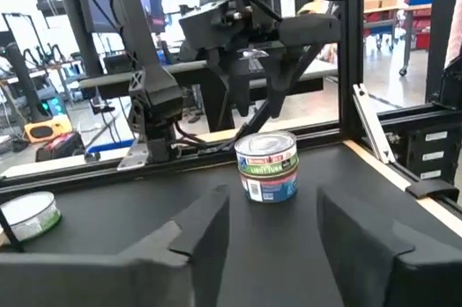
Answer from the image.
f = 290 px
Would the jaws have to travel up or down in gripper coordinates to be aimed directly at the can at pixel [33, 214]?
Down.

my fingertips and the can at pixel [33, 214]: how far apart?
414 mm.

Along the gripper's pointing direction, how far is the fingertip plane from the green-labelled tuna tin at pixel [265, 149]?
252 mm.

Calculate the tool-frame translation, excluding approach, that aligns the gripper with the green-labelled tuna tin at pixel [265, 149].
15 mm right; 69 mm down.

